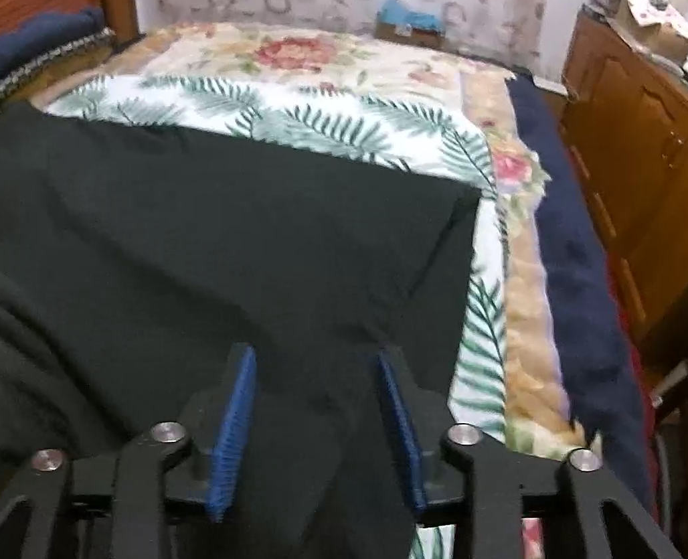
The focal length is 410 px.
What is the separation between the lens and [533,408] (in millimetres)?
455

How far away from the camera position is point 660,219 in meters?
0.973

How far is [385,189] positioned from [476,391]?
0.150 meters

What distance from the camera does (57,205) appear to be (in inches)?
9.78

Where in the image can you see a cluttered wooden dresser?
(674,140)

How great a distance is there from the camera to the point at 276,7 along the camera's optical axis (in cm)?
176.5

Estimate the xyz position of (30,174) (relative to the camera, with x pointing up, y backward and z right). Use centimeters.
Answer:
(8.4, -26.5, -26.3)

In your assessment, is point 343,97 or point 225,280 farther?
point 343,97

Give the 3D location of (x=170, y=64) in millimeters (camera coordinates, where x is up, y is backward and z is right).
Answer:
(646, -1045, -518)

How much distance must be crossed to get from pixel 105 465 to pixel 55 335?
154 millimetres

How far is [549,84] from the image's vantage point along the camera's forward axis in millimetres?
1745

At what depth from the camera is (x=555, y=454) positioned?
412 millimetres

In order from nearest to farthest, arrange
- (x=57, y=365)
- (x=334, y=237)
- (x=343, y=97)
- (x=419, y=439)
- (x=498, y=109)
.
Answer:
(x=419, y=439) → (x=57, y=365) → (x=334, y=237) → (x=343, y=97) → (x=498, y=109)

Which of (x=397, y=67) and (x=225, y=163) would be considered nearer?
(x=225, y=163)

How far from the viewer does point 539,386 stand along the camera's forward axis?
0.476 metres

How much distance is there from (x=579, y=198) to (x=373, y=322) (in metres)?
0.767

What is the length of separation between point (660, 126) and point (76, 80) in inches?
59.00

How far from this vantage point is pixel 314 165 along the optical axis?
29.6 centimetres
